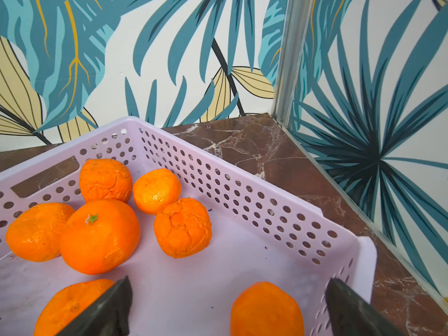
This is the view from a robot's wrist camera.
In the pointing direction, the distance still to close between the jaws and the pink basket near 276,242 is 11.5 cm.
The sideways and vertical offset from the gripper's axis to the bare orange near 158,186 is 9.0 cm to the left and 3.8 cm down.
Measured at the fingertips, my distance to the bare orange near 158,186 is 18.6 cm.
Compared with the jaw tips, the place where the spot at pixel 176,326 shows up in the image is lower.
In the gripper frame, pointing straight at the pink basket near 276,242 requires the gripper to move down.
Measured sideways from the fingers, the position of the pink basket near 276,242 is 5.7 cm to the right.
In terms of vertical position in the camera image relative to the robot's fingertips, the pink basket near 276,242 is further up.
